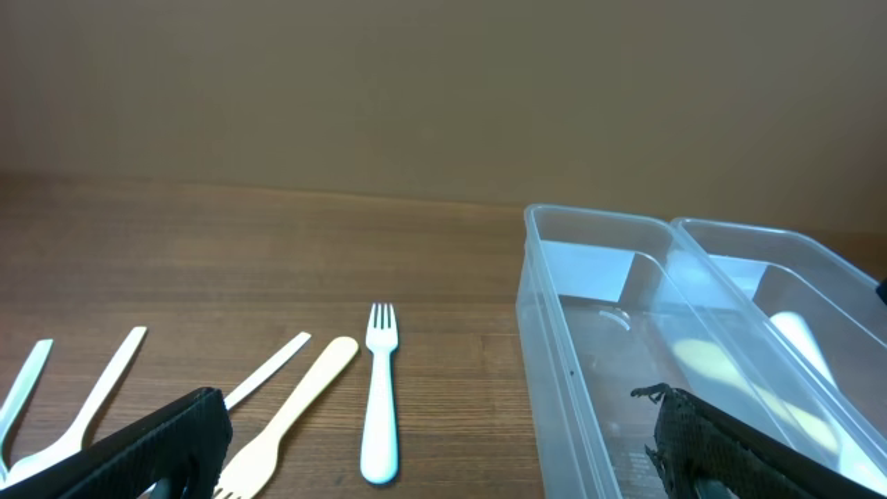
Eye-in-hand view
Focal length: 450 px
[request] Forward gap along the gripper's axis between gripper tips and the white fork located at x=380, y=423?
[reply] approx. 14.2 centimetres
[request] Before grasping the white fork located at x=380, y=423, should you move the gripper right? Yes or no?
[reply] no
